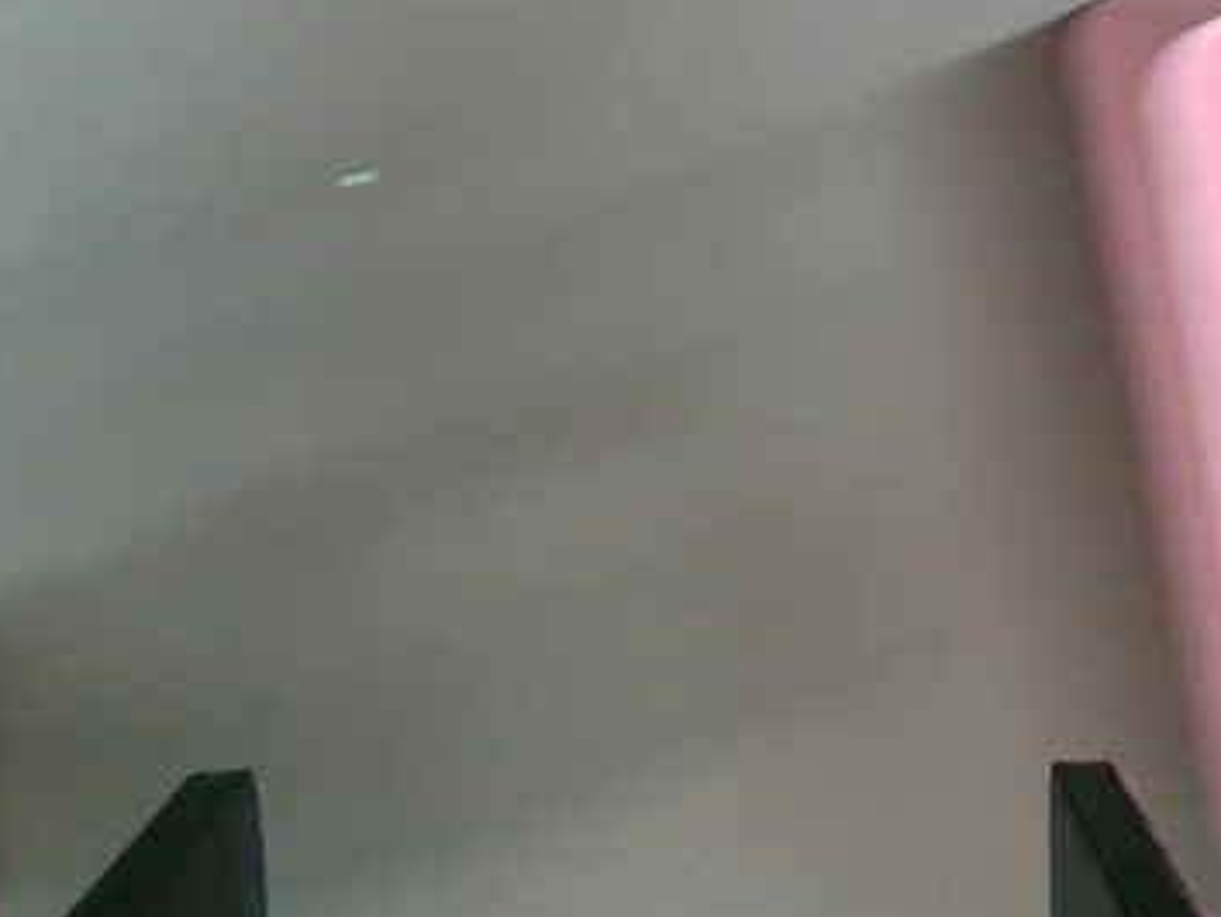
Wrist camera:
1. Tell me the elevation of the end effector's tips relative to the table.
23.3 cm
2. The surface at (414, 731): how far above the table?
0.0 cm
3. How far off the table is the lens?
36.9 cm
